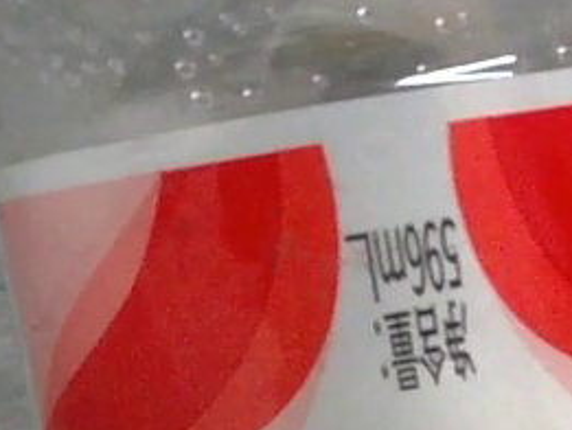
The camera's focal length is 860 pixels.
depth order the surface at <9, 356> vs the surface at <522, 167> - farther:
The surface at <9, 356>
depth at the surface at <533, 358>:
5.4 centimetres
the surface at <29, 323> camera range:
6.2 centimetres
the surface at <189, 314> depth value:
5.6 centimetres
